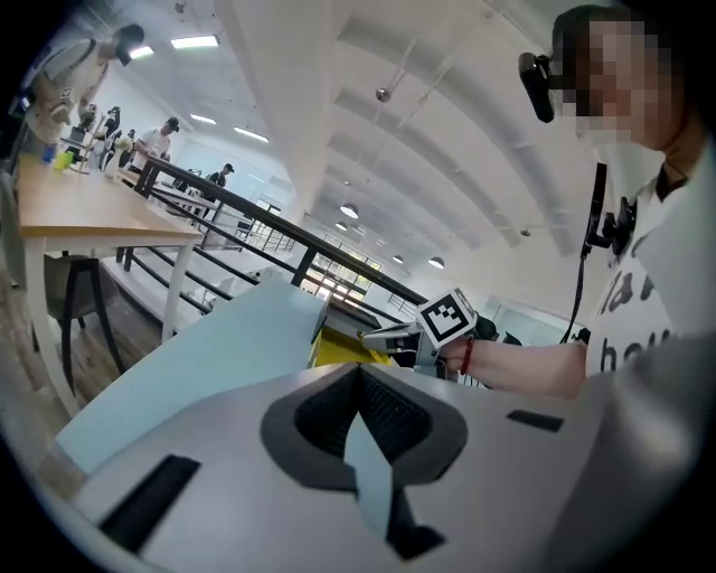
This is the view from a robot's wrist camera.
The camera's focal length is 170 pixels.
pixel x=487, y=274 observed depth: 14 ft
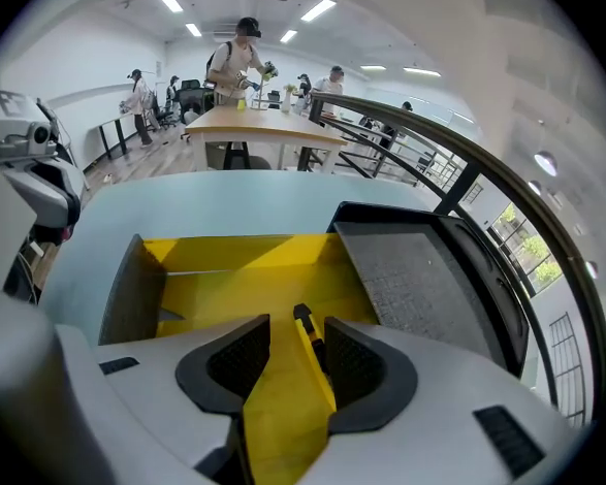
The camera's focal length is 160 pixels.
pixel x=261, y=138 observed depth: 2 ft
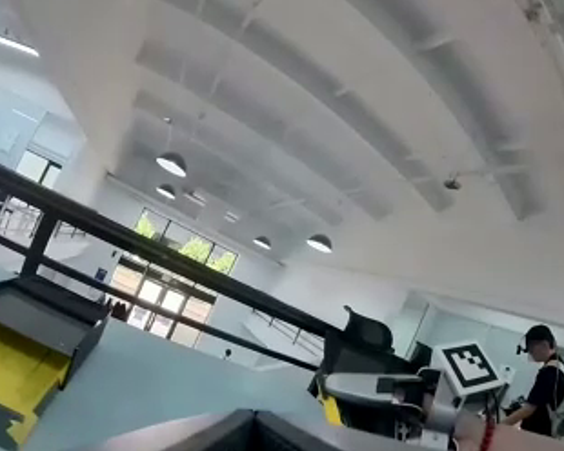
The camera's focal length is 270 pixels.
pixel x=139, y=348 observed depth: 2 ft
